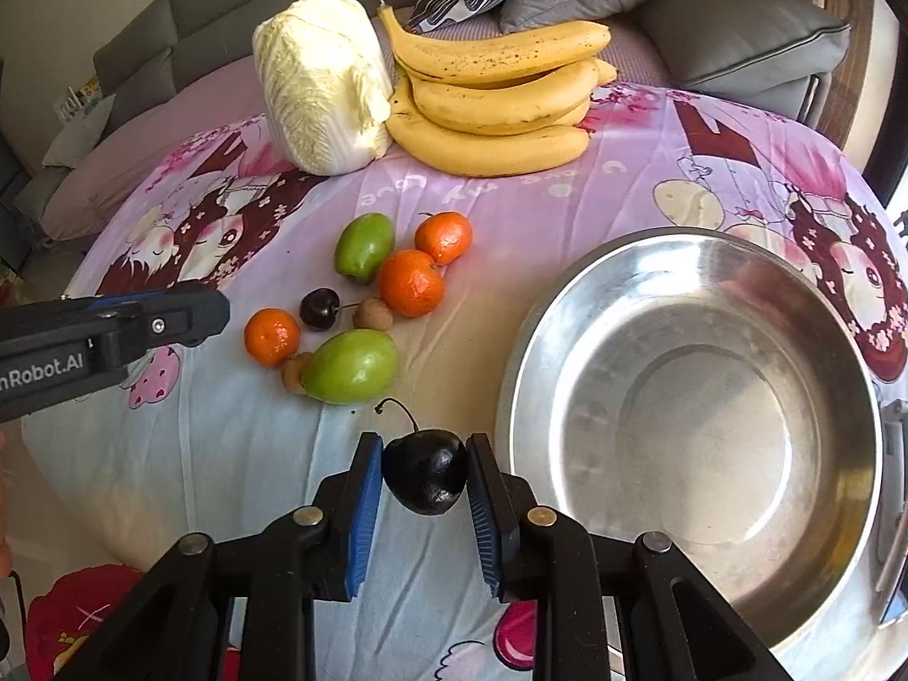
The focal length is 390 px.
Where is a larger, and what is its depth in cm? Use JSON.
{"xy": [351, 366], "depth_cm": 19.4}
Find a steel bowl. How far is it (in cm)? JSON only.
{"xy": [537, 352], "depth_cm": 17.6}
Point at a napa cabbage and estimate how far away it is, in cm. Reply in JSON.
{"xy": [324, 89], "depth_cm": 22.9}
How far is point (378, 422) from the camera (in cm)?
20.4
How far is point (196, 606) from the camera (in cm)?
4.8
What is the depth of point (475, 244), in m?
0.248
